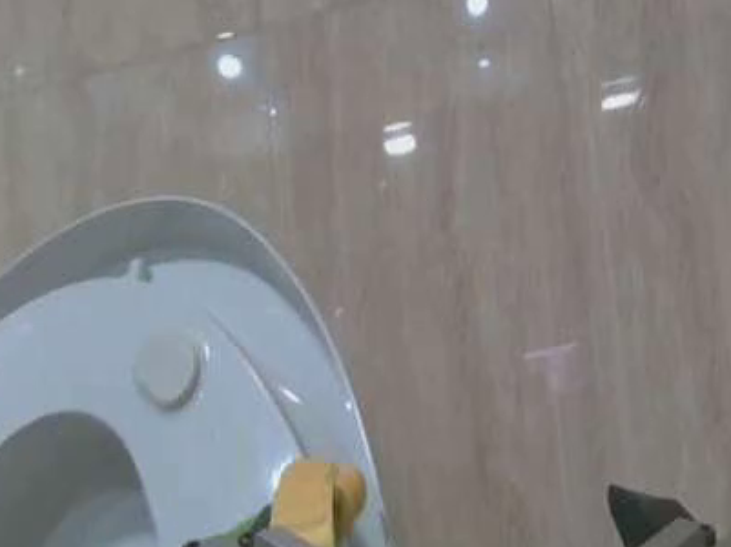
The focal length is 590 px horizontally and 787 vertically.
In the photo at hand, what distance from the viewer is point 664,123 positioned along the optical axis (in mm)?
502

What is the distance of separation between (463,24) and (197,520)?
0.446 meters

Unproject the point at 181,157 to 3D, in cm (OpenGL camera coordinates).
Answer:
(-18.8, 9.0, -66.0)

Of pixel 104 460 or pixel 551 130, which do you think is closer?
pixel 104 460

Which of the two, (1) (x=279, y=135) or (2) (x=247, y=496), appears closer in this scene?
(2) (x=247, y=496)

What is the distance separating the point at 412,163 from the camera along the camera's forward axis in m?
0.575

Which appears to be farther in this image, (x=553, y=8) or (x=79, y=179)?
(x=79, y=179)

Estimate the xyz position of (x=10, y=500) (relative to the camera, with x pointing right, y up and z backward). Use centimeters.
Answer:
(-18.8, -9.2, -33.9)

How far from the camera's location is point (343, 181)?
1.956 ft

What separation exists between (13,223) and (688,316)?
27.63 inches

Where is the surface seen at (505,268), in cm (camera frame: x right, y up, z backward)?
(13.0, 0.4, -52.8)

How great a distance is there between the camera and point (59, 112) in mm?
717

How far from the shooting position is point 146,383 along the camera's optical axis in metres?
0.301

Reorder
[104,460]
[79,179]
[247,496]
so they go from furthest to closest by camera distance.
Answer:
[79,179] → [104,460] → [247,496]

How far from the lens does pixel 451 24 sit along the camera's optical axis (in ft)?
1.922

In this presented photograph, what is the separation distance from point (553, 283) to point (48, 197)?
54.9 centimetres

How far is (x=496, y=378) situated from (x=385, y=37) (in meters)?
0.280

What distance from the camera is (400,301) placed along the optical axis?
55.8 cm

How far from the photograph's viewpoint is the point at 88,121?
2.309 feet

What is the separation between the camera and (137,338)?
1.073 ft

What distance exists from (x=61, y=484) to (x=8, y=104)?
51.9cm

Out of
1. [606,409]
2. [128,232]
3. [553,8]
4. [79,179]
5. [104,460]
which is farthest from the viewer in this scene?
[79,179]

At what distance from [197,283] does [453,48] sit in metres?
0.335
